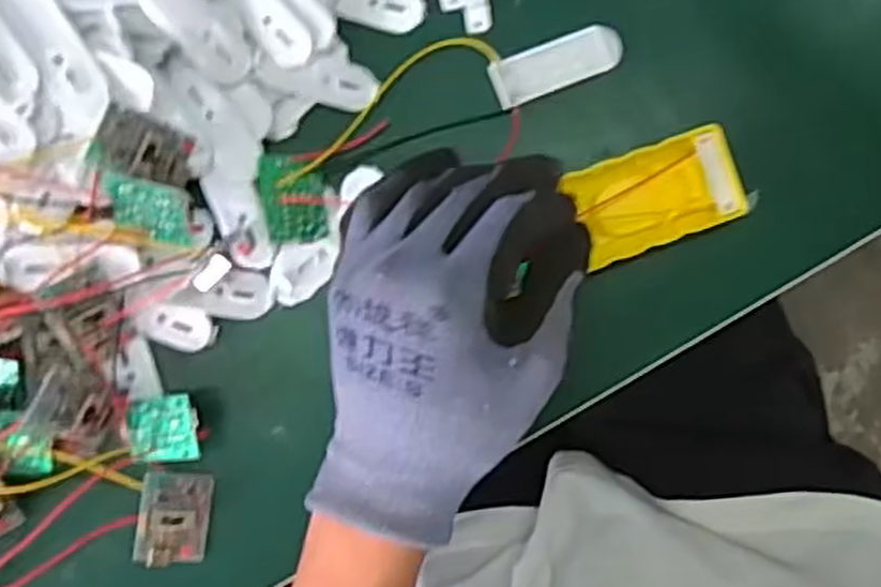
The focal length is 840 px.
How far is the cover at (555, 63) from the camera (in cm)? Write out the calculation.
Edge pixels: (493, 89), (621, 41)
True size ≈ 6.0 cm
Size in the image = √((621 − 493)² + (89 − 41)²) = 137 px
Distance from the camera = focal length × true size ÷ size in the image = 840 × 6.0 ÷ 137 = 36.8 cm
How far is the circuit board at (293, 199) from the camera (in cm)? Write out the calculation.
Edge pixels: (283, 153), (283, 245)
True size ≈ 3.8 cm
Size in the image = 245 − 153 = 92 px
Distance from the camera = focal length × true size ÷ size in the image = 840 × 3.8 ÷ 92 = 34.7 cm
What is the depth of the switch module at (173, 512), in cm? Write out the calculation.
Edge pixels: (166, 468), (166, 568)
True size ≈ 4.1 cm
Size in the image = 568 − 468 = 100 px
Distance from the camera = focal length × true size ÷ size in the image = 840 × 4.1 ÷ 100 = 34.4 cm
